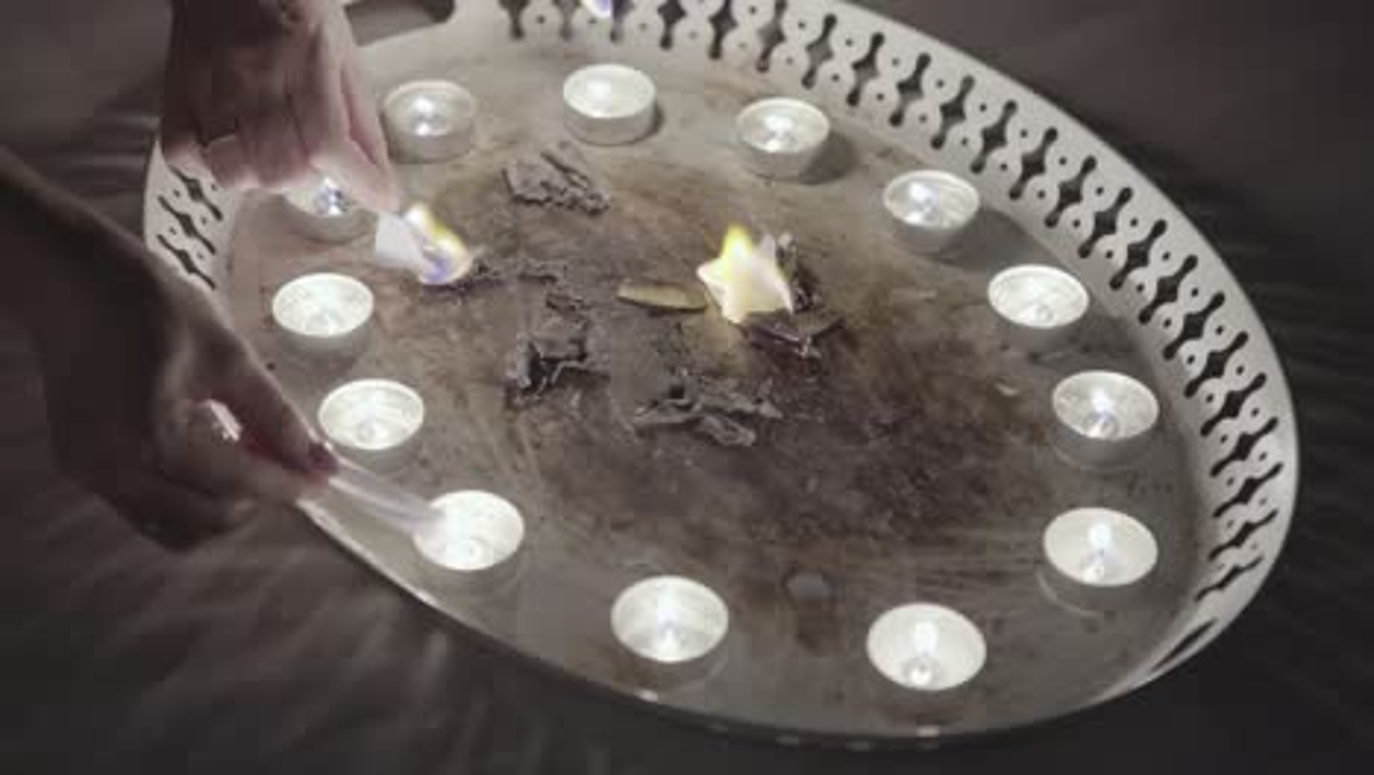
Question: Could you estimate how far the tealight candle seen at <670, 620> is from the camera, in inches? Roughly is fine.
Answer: 32 inches

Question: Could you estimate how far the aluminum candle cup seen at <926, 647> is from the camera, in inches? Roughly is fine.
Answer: 32 inches

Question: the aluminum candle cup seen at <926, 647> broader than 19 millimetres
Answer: yes

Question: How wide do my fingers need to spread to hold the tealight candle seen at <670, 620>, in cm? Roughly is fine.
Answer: 4 centimetres

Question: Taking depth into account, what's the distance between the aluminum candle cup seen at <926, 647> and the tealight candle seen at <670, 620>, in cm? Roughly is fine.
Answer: 9 centimetres

